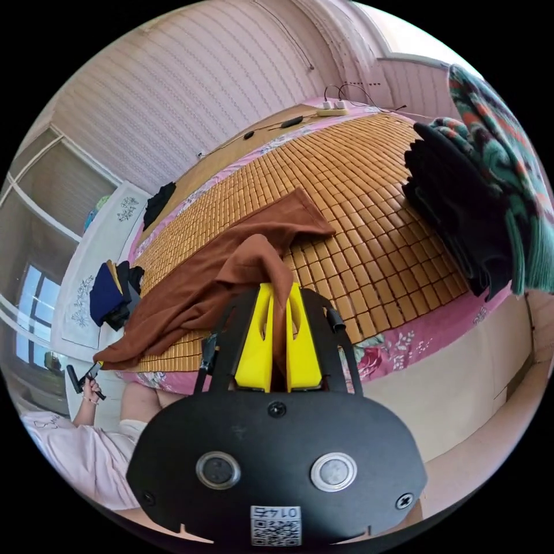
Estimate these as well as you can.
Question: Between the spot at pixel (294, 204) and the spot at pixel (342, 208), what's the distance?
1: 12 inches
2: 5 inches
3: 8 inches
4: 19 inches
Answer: 2

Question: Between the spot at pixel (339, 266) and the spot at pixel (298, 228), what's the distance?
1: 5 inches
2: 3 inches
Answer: 1

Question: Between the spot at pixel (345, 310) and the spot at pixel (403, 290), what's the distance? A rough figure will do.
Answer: 4 inches

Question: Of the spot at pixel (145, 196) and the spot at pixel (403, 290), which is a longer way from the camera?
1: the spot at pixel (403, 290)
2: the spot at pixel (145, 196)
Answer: 2

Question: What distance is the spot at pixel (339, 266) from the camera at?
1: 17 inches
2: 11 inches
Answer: 2

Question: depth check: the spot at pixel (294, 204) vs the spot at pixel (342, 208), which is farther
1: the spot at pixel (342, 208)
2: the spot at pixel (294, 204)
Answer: 2

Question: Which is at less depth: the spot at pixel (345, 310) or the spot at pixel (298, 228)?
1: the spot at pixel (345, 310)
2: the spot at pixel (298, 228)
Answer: 1

